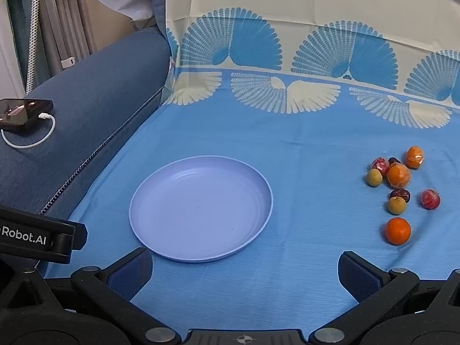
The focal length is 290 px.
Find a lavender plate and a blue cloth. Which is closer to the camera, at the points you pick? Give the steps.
Lavender plate: at (201, 207), depth ≈ 40.6 cm
Blue cloth: at (286, 142), depth ≈ 52.6 cm
Compare the depths: 40.6 < 52.6
Closer to the camera: lavender plate
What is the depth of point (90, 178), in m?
0.446
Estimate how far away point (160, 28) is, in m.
0.682
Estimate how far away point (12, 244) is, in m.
0.106
